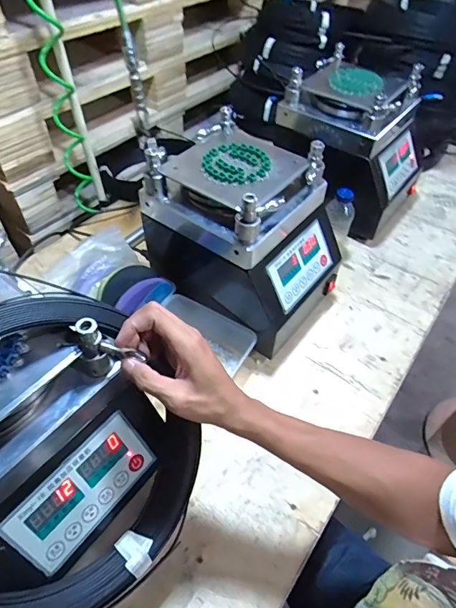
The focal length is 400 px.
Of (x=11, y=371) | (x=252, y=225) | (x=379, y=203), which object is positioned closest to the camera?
(x=11, y=371)

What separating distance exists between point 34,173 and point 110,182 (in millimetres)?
174

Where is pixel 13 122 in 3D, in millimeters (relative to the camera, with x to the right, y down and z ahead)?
(-430, -365, 811)

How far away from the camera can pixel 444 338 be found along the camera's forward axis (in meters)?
1.675

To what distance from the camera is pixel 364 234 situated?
90.5 centimetres

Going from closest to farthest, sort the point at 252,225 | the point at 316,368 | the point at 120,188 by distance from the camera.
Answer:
the point at 252,225 < the point at 316,368 < the point at 120,188

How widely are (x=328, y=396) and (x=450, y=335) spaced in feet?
4.151

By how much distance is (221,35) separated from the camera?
114.2cm

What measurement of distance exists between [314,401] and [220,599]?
308 millimetres

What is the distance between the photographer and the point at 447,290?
83.2 cm

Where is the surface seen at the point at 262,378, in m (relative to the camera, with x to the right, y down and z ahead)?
(0.058, 0.127, 0.690)

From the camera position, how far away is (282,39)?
3.415 feet

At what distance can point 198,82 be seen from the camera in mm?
1316

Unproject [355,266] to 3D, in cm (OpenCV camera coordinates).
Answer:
(27.7, -8.1, 87.4)

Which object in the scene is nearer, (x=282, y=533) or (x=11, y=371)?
(x=11, y=371)

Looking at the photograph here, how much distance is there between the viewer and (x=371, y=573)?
583 millimetres

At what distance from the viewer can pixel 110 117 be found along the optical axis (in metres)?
1.001

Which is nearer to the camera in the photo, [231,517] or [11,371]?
[11,371]

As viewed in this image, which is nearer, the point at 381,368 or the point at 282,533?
the point at 282,533

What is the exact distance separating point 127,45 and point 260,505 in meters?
0.750

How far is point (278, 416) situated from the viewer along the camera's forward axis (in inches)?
16.24

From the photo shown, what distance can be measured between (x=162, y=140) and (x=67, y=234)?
0.416m

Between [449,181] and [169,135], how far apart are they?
2.567 feet
